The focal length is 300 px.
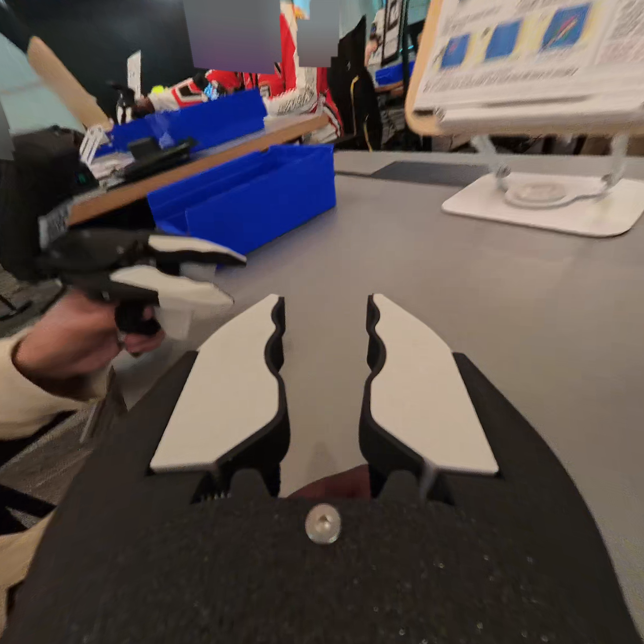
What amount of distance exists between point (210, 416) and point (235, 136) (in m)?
1.014

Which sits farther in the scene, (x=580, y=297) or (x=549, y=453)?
(x=580, y=297)

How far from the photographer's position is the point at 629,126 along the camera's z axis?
0.249 meters

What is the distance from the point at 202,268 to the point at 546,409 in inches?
12.70

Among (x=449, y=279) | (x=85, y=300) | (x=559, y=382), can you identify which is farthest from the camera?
(x=449, y=279)

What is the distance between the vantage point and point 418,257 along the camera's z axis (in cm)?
37.6

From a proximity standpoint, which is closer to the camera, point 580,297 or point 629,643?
point 629,643

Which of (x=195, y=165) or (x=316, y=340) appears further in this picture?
(x=195, y=165)

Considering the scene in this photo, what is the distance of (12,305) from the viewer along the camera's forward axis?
2310 mm

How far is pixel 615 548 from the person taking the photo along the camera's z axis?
14.4cm

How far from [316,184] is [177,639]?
1.818 feet

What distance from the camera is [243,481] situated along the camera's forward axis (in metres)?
0.059

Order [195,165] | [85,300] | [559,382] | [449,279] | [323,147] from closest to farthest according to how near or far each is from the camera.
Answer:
[559,382]
[85,300]
[449,279]
[323,147]
[195,165]

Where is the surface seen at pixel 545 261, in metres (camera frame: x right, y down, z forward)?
(0.243, -0.066, 0.315)

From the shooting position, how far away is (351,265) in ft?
1.305

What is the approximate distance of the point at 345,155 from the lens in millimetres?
848

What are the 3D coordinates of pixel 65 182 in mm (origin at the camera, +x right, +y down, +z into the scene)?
(-192, -105, 224)

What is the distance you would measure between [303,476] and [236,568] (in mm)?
174

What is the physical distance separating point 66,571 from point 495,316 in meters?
0.307

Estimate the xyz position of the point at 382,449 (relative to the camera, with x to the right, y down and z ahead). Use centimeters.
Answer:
(1.5, 3.0, 7.0)

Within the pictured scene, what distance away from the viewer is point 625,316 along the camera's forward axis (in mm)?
242

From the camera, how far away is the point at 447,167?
0.594 meters

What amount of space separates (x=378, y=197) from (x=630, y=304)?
409 millimetres
